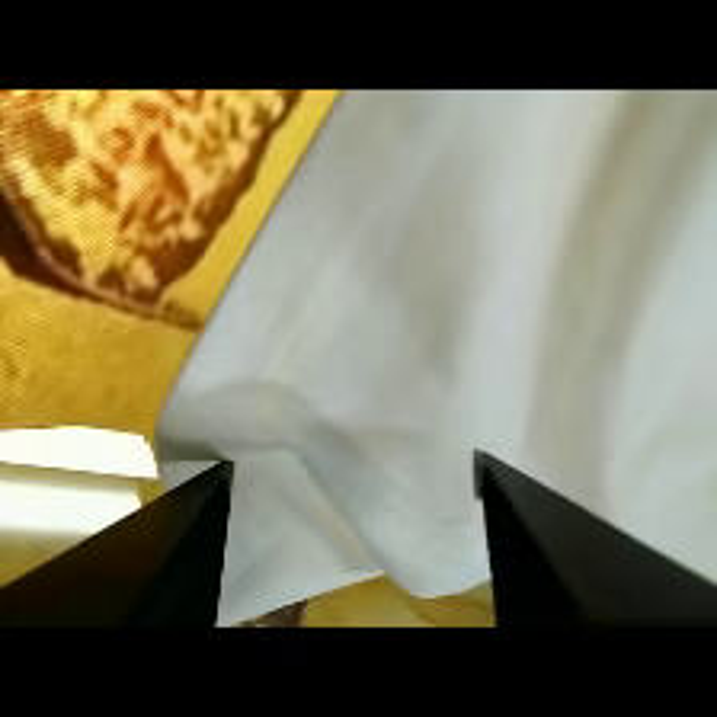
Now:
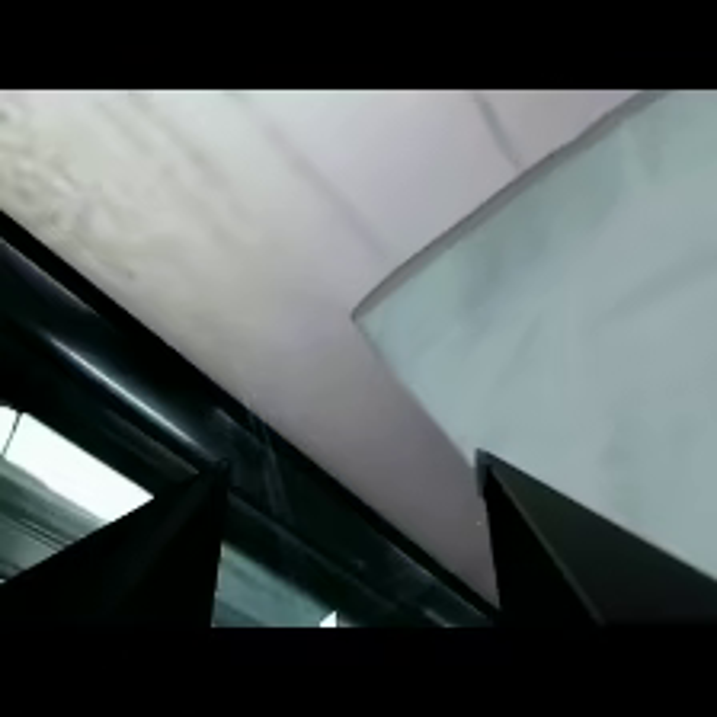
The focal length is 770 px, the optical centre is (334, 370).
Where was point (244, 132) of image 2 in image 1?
out of view
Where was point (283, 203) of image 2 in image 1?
out of view
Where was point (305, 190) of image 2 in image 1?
out of view
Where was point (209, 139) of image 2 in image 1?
out of view
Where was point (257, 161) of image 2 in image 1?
out of view
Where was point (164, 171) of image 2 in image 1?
out of view
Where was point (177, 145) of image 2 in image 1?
out of view
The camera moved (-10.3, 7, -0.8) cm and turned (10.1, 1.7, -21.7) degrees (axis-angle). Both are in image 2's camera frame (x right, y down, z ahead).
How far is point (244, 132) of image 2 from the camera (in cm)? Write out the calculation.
In image 1: out of view, so can't triangulate
Estimated depth ≈ 14.9 cm
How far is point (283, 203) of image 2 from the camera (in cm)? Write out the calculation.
In image 1: out of view, so can't triangulate
Estimated depth ≈ 15.9 cm
